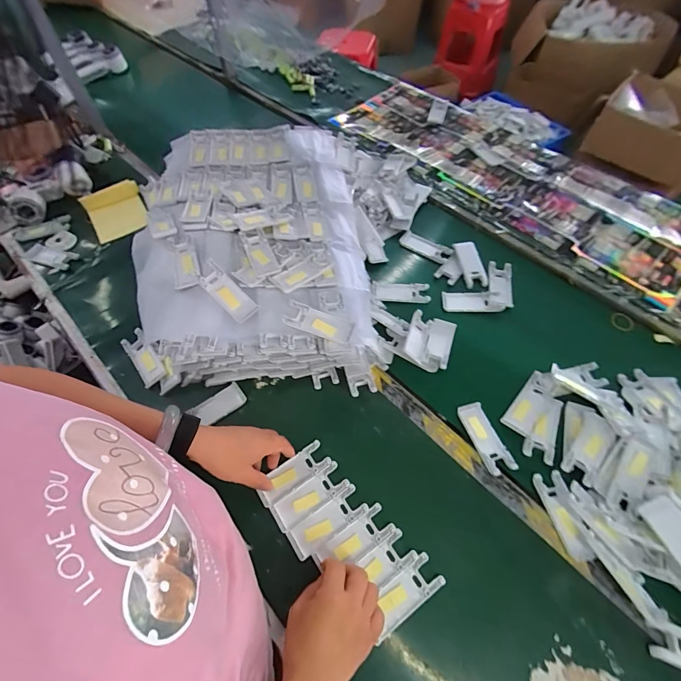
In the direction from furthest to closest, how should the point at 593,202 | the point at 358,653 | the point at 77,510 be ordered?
the point at 593,202 > the point at 358,653 > the point at 77,510

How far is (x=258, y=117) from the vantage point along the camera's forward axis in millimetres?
1186

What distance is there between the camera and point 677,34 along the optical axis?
1.868m

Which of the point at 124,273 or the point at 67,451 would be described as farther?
the point at 124,273

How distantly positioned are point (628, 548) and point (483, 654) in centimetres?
22.8

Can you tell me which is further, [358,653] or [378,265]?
[378,265]

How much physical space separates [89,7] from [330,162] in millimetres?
1734

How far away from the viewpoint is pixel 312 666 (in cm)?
33.0

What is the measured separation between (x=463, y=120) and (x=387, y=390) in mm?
870

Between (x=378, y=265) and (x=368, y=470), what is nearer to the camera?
(x=368, y=470)

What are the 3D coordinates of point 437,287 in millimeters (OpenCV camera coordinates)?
(190, -103, 716)

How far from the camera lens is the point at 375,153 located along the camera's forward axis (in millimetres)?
949

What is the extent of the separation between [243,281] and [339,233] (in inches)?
8.70

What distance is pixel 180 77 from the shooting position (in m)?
1.397

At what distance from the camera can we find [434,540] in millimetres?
468

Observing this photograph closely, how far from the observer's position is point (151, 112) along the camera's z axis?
143.4cm

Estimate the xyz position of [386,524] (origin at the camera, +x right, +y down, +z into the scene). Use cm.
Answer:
(5.9, 24.0, 47.8)

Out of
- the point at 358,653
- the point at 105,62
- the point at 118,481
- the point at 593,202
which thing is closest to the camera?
the point at 118,481

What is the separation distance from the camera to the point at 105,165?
2.977 ft

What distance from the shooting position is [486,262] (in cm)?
74.0

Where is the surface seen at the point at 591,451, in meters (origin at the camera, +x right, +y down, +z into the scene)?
(0.359, 0.159, 0.528)

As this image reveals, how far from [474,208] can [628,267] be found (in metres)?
0.321

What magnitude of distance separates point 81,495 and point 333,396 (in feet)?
1.343
